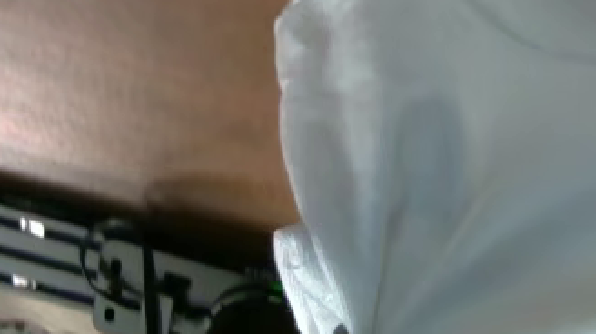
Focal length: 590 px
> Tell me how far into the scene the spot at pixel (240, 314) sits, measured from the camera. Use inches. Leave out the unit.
12
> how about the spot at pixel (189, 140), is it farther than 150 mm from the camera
Yep
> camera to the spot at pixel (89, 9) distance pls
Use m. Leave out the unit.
0.32
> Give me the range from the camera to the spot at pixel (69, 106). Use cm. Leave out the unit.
35
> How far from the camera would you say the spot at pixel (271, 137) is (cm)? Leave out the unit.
33
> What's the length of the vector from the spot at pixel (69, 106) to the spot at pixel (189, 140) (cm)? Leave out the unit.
7
